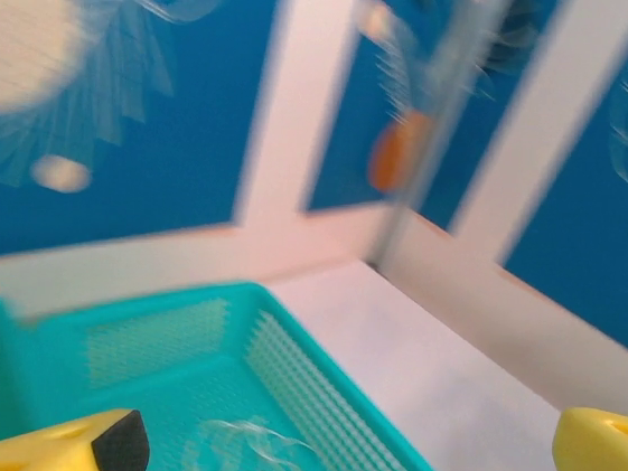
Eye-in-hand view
- Estimate how far from the lens the teal basket at column 270, row 446 is.
- Close to 487 mm.
- Please give the horizontal and the vertical move that line up the jaws with the teal basket at column 270, row 446.
- 83 mm to the left and 319 mm down, then it's aligned.
